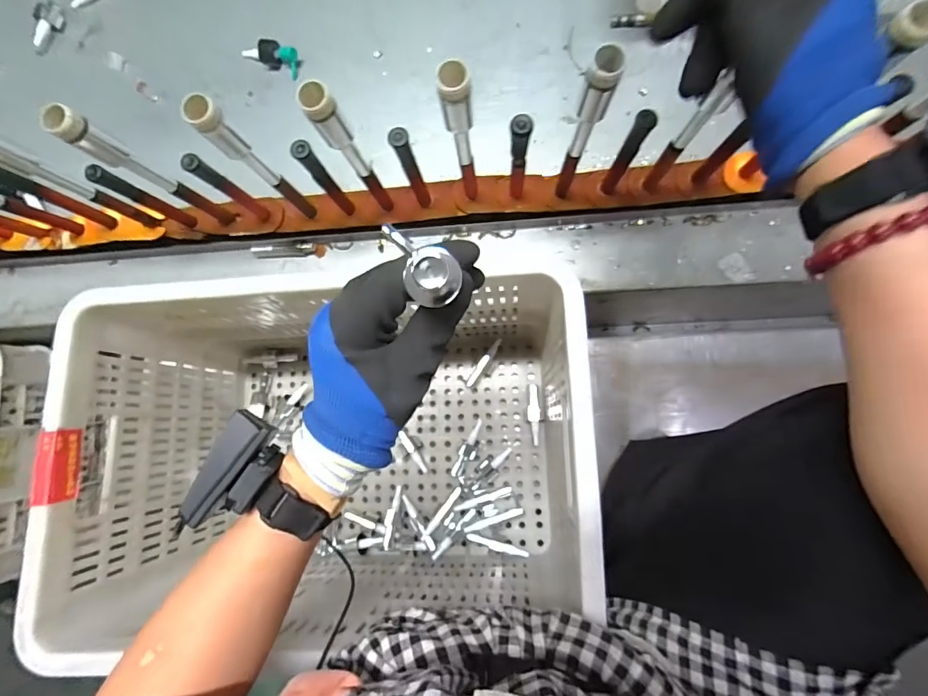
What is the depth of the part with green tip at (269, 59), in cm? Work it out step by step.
Edge pixels: (242, 52), (298, 74)
Physical span ~ 8.4 cm
Span in pixels = sqrt((298 - 242)**2 + (74 - 52)**2) = 60 px
Focal length ~ 430 px
Distance from the camera = focal length * physical span / span in pixels = 430 * 8.4 / 60 = 60.2 cm
